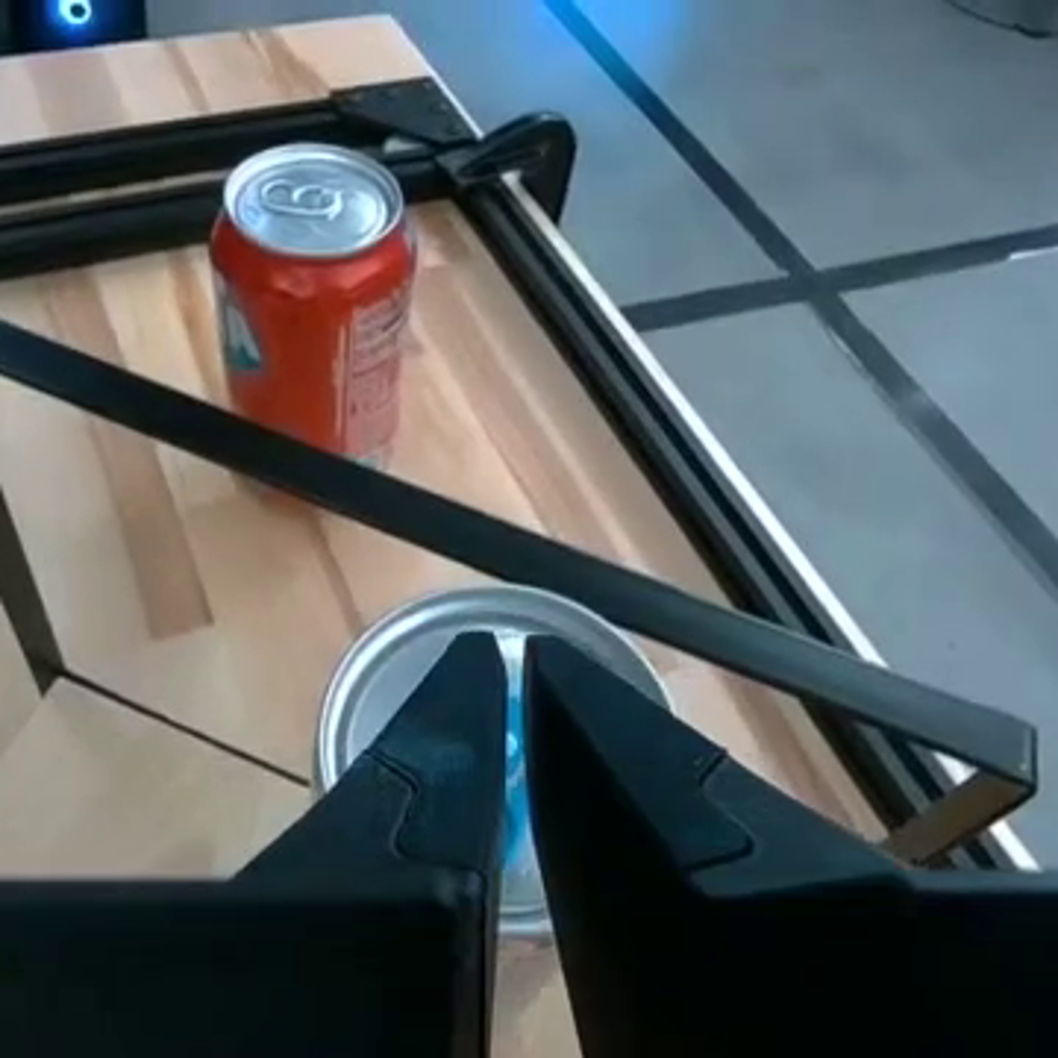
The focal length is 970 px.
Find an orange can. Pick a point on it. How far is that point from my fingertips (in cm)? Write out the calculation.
Where the fingertips would meet: at (530, 691), depth ≈ 10.9 cm
Orange can: at (312, 236), depth ≈ 28.7 cm
Ahead = object depth − fingertip depth = 28.7 − 10.9 = 17.8 cm
Right of the fingertips ≈ -4.7 cm
Down from the fingertips ≈ -10.5 cm
Distance = √(ahead² + right² + down²) = √(17.8² + (-4.7)² + (-10.5)²) = 21.2 cm
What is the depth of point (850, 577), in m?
1.451
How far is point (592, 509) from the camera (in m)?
0.390
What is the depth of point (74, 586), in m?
0.345
